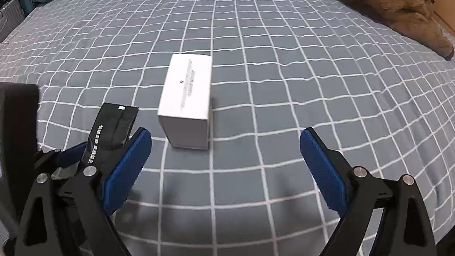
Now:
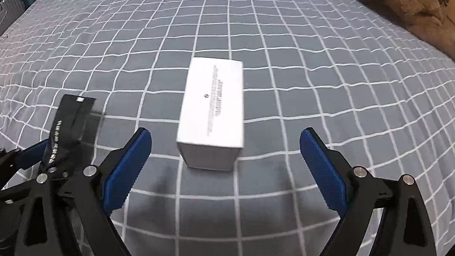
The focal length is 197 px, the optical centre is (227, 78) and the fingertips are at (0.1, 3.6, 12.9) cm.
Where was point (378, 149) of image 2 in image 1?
[347, 134]
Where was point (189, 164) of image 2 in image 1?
[172, 143]
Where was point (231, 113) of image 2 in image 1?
[199, 93]
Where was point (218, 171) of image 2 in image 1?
[196, 149]
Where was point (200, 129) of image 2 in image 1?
[175, 105]
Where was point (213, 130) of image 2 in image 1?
[185, 106]
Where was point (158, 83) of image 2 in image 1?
[149, 79]
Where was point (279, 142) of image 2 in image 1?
[250, 125]
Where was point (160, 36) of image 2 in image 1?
[151, 40]
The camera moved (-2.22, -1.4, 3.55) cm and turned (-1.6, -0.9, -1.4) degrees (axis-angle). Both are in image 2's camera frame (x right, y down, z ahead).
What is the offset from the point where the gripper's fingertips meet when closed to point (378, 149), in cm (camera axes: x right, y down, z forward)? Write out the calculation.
Same point in image 1: (347, 134)
Lens distortion: too large to triangulate
Estimated depth: about 15.9 cm
Right of the camera: about 16.6 cm
Down from the camera: about 7.9 cm
From the fingertips = (right, down, depth) - fingertips = (16.6, 7.9, 15.9) - (0.1, 3.6, 12.9) = (16.5, 4.3, 3.0) cm
Would closing now pinch that exact spot? no
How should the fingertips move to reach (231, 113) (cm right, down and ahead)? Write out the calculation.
Same point in image 1: (199, 93)
Lens distortion: small
Without the rotation = (199, 93) rotated by (1.6, 0.9, 1.4) degrees = (202, 87)
Shift in x = 202 - 231 = -29 px
Pixels from centre = 202 - 227 = -25 px
Depth = (focal length * move right - pixels from centre * move ahead) / shift = (197 * (-2.22) - (-25) * 3.55) / (-29) = (-437.34 - (-88.75)) / (-29) = -348.59 / (-29) = 12.0 cm
Right of the camera = (x - centre x) * depth / focal length = (231 - 227) * 12.0 / 197 = 0.2 cm
Down from the camera = (y - centre y) * depth / focal length = (113 - 78) * 12.0 / 197 = 2.1 cm
From the fingertips = (right, down, depth) - fingertips = (0.2, 2.1, 12.0) - (0.1, 3.6, 12.9) = (0.1, -1.5, -0.9) cm
Would closing now pinch that exact spot? maybe
